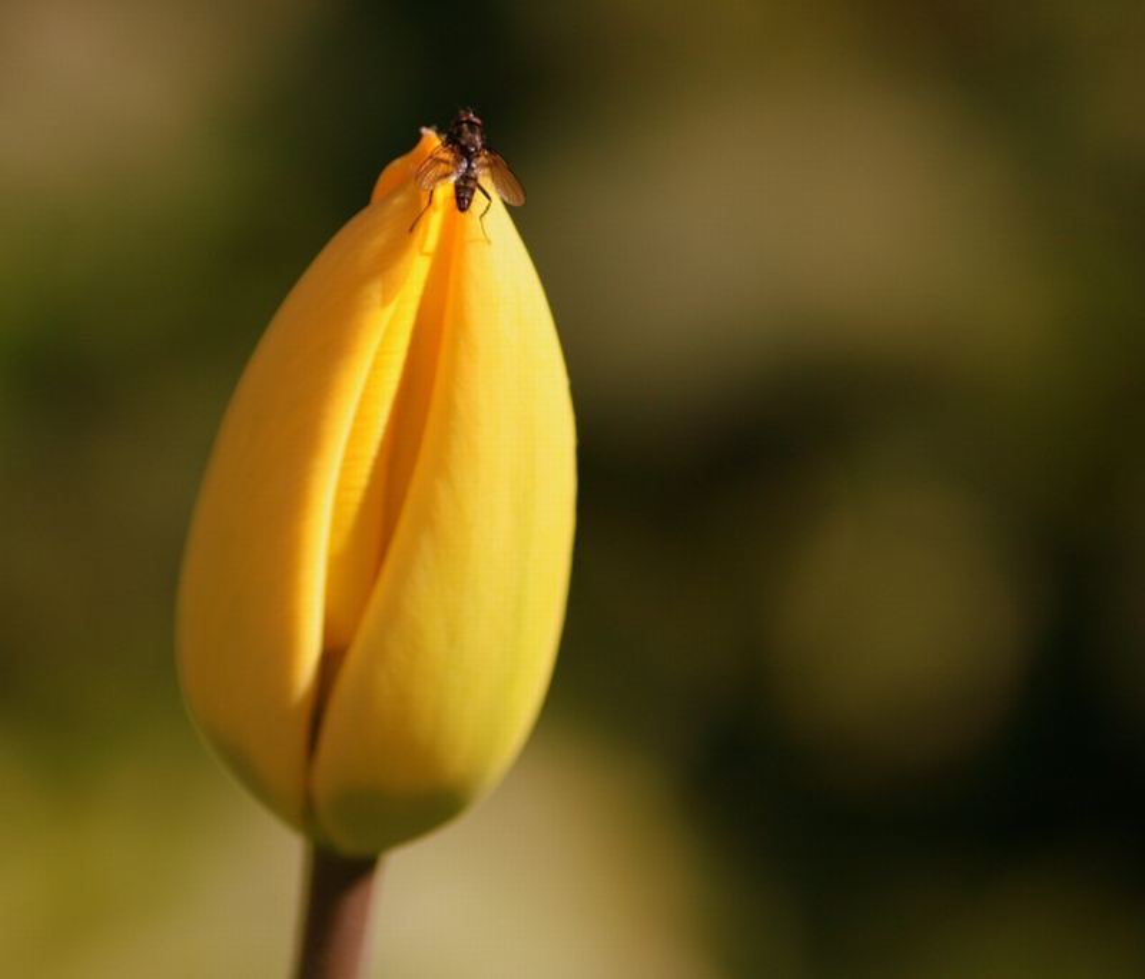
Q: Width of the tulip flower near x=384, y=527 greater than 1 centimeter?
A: Yes.
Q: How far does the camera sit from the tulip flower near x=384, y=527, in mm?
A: The depth is 127 millimeters.
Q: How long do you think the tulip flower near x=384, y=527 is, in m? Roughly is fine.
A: It measures roughly 0.05 meters.
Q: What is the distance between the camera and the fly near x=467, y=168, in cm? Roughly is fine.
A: It's about 13 centimeters away.
